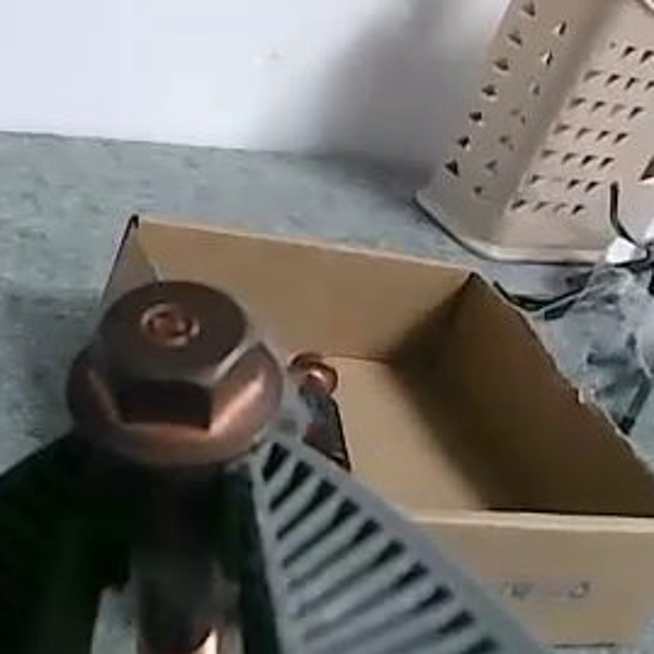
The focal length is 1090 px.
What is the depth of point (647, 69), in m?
0.591
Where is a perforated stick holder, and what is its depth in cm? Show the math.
Location: (611, 86)
Edges: (528, 259), (651, 0)
Size in the image = sqrt((651 - 528)**2 + (259 - 0)**2) = 287 px
Actual size ~ 15.7 cm
Distance from the camera = focal length * actual size / size in the image = 1090 * 15.7 / 287 = 59.6 cm
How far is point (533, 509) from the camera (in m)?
0.396
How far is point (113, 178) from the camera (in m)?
0.526
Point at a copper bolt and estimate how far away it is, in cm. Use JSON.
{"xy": [173, 378], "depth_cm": 10.8}
